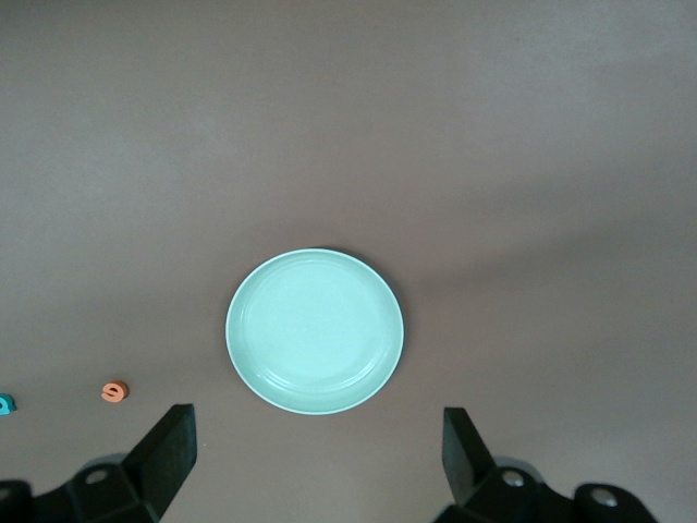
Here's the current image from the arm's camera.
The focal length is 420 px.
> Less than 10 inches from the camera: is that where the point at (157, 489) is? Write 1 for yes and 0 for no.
1
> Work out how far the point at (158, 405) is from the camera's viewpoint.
20.3 inches
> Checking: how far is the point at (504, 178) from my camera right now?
17.9 inches
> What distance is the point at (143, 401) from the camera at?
20.2 inches
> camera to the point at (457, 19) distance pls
16.5 inches
